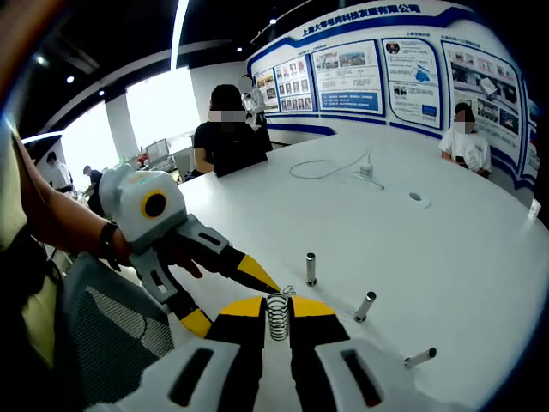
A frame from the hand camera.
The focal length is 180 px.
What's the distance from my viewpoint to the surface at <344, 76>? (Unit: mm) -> 1873 mm
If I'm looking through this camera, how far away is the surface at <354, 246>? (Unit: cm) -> 28.6 cm
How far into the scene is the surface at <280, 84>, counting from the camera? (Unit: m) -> 3.082 m
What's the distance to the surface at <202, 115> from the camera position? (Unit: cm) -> 373.9 cm
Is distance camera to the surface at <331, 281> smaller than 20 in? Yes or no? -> yes
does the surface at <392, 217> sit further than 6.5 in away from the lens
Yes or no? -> yes
